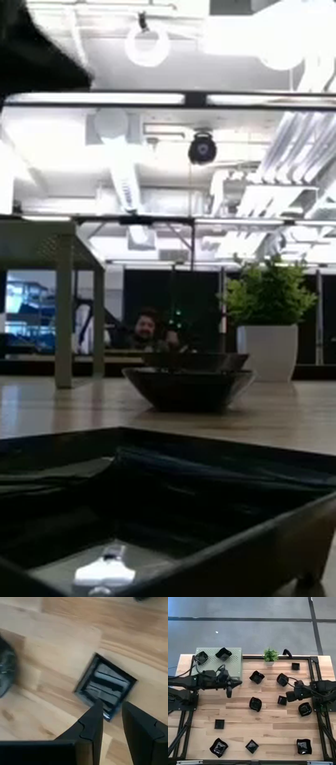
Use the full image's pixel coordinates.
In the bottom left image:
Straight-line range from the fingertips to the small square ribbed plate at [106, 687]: 7.8 cm.
